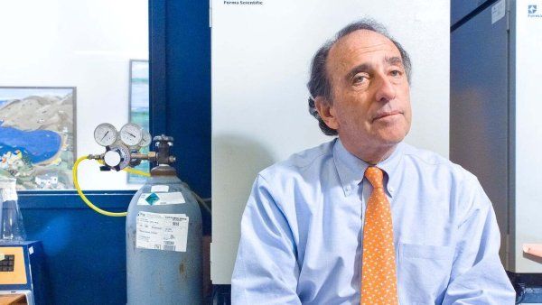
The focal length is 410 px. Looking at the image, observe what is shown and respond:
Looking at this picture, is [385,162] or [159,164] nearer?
[385,162]

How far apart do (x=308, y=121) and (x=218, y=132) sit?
0.28 m

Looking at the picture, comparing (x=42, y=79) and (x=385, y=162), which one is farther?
(x=42, y=79)

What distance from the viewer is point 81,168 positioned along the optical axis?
191cm

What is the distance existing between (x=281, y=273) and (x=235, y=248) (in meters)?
0.30

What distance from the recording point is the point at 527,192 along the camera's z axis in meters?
1.15

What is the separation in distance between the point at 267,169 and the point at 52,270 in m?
1.19

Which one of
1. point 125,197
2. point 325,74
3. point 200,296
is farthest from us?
point 125,197

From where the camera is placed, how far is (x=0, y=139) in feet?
6.17

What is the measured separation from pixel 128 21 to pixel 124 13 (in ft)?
0.13

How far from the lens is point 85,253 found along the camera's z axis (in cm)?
173

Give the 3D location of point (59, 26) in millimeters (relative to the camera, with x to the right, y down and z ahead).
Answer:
(-1066, -634, 2068)

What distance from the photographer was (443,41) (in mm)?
1249

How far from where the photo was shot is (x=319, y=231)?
104 cm

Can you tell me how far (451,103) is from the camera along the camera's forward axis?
155 centimetres

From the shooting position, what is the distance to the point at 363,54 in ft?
3.43

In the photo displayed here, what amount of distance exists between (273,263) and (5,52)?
1.87 metres

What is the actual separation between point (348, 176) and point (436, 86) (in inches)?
17.3

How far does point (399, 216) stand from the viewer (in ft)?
3.46

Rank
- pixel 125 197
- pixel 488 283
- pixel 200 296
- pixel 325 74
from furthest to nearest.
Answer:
1. pixel 125 197
2. pixel 200 296
3. pixel 325 74
4. pixel 488 283

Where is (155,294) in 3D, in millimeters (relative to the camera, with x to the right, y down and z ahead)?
(-369, 456, 1316)

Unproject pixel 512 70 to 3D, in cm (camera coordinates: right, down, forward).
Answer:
(68, -23, 116)

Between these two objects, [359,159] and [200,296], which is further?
[200,296]
